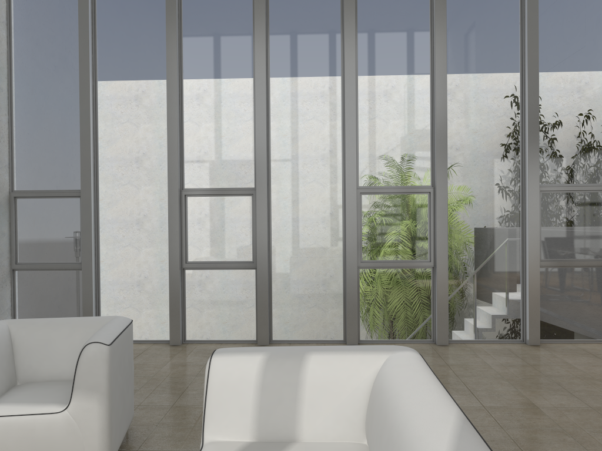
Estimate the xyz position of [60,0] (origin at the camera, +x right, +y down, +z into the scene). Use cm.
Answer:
(-254, -238, 551)

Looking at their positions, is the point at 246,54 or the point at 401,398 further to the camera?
the point at 246,54

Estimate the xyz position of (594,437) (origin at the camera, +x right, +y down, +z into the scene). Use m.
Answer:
(1.71, 1.24, 3.04)

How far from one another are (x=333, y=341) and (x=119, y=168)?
2.89 metres

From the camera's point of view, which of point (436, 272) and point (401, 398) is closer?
point (401, 398)

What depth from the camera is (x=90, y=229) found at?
17.7 feet

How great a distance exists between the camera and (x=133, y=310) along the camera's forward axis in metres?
5.52

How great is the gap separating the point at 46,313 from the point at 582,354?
5.41 metres

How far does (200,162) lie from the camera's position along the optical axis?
17.9ft

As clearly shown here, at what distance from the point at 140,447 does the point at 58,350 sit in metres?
0.73

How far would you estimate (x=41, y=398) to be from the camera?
2.66 m

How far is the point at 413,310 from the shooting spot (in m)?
5.40

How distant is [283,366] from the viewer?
223 centimetres

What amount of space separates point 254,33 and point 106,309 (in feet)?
10.8

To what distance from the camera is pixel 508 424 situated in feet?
10.7

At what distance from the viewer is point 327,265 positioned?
17.8 ft

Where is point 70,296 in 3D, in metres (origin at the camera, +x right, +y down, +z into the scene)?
(-2.45, 0.76, 5.54)

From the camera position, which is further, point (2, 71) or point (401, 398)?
point (2, 71)

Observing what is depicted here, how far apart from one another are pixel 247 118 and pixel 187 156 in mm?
743

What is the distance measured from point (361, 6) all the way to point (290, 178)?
1923mm

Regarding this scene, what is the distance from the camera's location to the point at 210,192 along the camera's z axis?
544 centimetres
